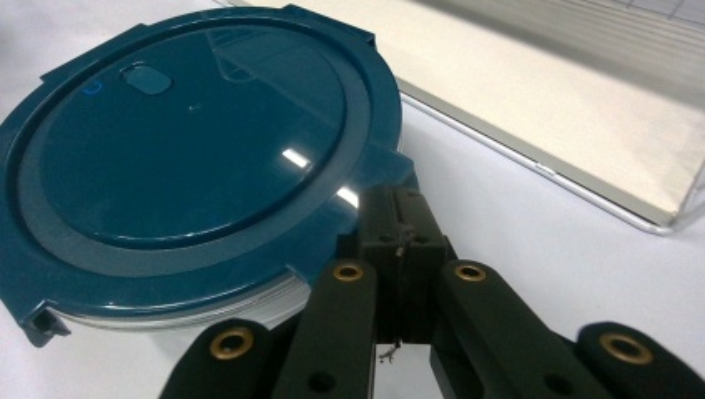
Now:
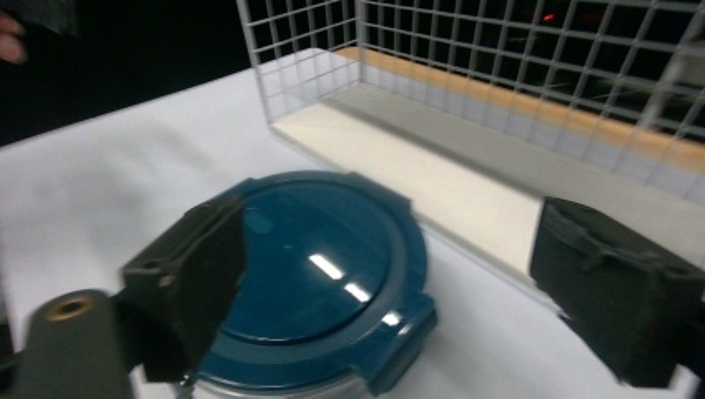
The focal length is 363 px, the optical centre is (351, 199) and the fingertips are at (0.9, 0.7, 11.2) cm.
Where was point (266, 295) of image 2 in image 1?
[160, 174]
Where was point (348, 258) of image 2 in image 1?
[283, 116]
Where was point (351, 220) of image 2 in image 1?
[288, 67]
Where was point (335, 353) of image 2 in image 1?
[265, 248]
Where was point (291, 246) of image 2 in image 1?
[198, 107]
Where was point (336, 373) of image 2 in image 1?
[267, 277]
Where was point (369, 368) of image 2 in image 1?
[316, 267]
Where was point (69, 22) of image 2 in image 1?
out of view
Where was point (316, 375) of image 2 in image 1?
[237, 283]
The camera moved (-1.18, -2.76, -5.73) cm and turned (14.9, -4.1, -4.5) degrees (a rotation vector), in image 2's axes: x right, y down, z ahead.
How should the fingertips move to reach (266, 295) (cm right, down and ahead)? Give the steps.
Match in image 1: (160, 174)
Lens distortion: small
With the camera's turn undone = (160, 174) rotated by (-14.9, 4.1, 4.5) degrees = (189, 255)
Parallax in x = 189 − 266 = -77 px
Pixels from centre = 189 − 351 = -162 px
Depth = (focal length × move right − pixels from centre × move ahead) / parallax = (363 × (-1.18) − (-162) × (-5.73)) / (-77) = (-428.34 − 928.26) / (-77) = -1356.6 / (-77) = 17.6 cm
Right of the camera = (x − centre x) × depth / focal length = (266 − 351) × 17.6 / 363 = -4.1 cm
Down from the camera = (y − centre y) × depth / focal length = (295 − 199) × 17.6 / 363 = 4.7 cm
From the fingertips = (right, down, depth) − fingertips = (-4.1, 4.7, 17.6) − (0.9, 0.7, 11.2) = (-5.0, 4.0, 6.4) cm
Would closing now pinch that exact spot? no
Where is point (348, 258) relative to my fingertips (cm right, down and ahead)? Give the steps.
Match in image 1: (283, 116)
Lens distortion: small
With the camera's turn undone = (283, 116) rotated by (-14.9, 4.1, 4.5) degrees = (314, 208)
Parallax in y = 208 − 258 = -50 px
Pixels from centre = 208 − 199 = 9 px
Depth = (focal length × move down − pixels from centre × move ahead) / parallax = (363 × (-2.76) − 9 × (-5.73)) / (-50) = (-1001.88 − (-51.57)) / (-50) = -950.31 / (-50) = 19.0 cm
Right of the camera = (x − centre x) × depth / focal length = (348 − 351) × 19.0 / 363 = -0.2 cm
Down from the camera = (y − centre y) × depth / focal length = (258 − 199) × 19.0 / 363 = 3.1 cm
From the fingertips = (right, down, depth) − fingertips = (-0.2, 3.1, 19.0) − (0.9, 0.7, 11.2) = (-1.1, 2.4, 7.8) cm
Would closing now pinch that exact spot? no
